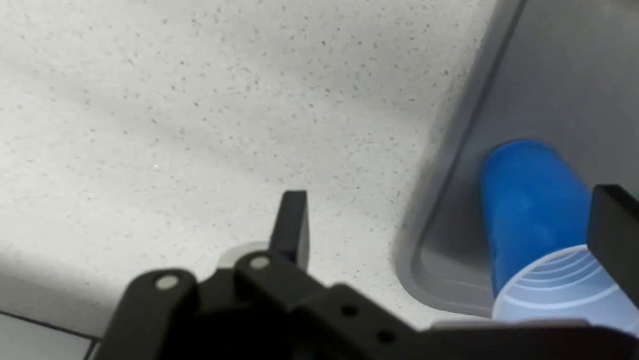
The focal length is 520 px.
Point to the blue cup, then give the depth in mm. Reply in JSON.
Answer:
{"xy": [536, 221], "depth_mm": 276}

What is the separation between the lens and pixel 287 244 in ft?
0.413

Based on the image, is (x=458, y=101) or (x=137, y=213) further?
(x=137, y=213)

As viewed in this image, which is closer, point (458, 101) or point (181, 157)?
point (458, 101)

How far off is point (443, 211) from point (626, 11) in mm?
179

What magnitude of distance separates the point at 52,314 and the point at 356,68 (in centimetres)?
35.4

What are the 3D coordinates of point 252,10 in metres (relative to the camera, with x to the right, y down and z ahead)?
(-0.039, -0.100, 0.305)

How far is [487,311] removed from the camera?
437 millimetres

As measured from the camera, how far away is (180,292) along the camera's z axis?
106 mm

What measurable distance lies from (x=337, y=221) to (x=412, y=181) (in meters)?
0.067

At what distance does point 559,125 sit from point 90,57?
0.305 metres

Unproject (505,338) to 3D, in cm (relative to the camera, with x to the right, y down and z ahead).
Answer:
(3.2, 2.7, 9.0)

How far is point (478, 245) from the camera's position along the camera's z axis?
1.343ft

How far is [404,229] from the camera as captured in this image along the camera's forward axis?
0.405m

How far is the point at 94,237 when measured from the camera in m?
0.423

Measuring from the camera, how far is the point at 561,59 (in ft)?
1.018

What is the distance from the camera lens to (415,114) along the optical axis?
34.2 centimetres

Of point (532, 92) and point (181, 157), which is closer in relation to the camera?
point (532, 92)
